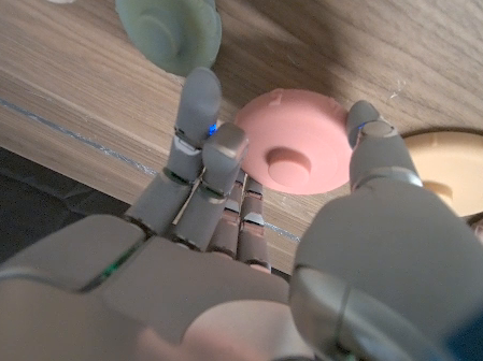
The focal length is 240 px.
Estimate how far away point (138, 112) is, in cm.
25.1
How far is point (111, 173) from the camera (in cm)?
43.2
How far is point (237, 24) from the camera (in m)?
0.14
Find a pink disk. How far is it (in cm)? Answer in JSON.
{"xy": [292, 144], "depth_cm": 13.0}
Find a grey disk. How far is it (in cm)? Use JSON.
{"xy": [169, 26], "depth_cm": 13.2}
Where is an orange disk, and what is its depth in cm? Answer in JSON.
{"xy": [466, 171], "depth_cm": 15.7}
